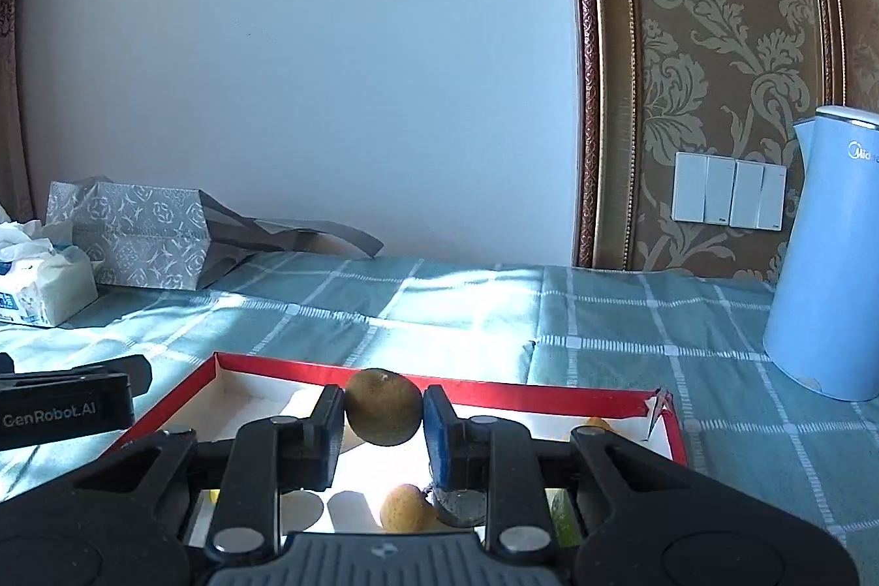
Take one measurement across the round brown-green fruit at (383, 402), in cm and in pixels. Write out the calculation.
Real size ~ 2.2 cm
Edge pixels: (383, 369), (383, 446)
Size in pixels = 446 - 369 = 77 px
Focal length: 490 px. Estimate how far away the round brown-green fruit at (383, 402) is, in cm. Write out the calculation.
Distance from the camera = focal length * real size / size in pixels = 490 * 2.2 / 77 = 14.0 cm
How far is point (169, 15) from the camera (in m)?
0.758
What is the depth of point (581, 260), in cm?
60.3
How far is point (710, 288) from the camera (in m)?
0.464
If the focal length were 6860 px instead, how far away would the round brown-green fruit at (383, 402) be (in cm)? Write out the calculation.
Distance from the camera = focal length * real size / size in pixels = 6860 * 2.2 / 77 = 196.0 cm
